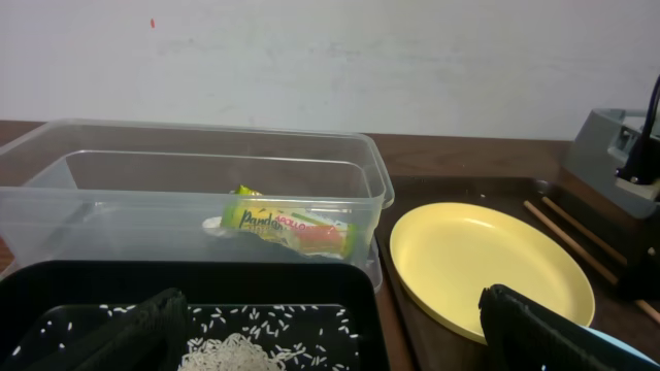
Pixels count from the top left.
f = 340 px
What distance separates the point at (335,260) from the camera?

11.4 inches

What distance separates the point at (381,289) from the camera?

12.1 inches

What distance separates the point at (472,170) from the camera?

20.7 inches

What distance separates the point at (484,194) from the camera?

18.2 inches

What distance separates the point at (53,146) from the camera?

12.3 inches

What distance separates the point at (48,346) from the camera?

9.3 inches

